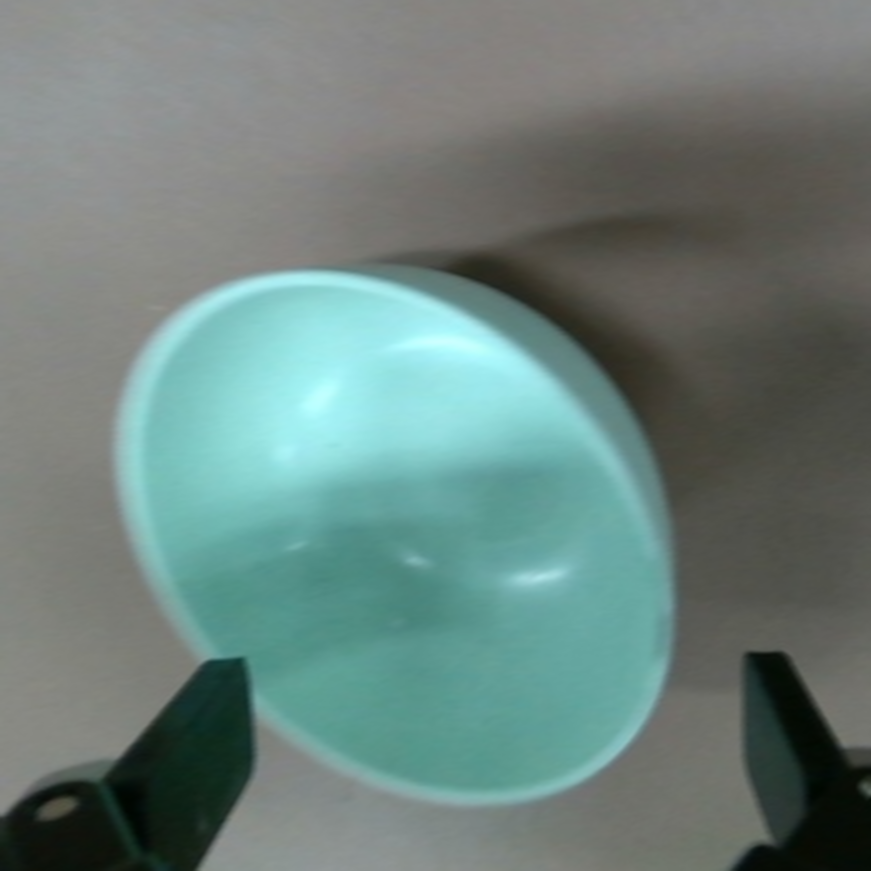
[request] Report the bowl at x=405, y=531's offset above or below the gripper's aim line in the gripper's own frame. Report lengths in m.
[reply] up by 0.004 metres
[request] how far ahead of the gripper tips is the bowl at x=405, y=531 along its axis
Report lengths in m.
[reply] 0.075 metres
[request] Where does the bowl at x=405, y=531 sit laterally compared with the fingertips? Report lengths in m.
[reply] left by 0.030 metres
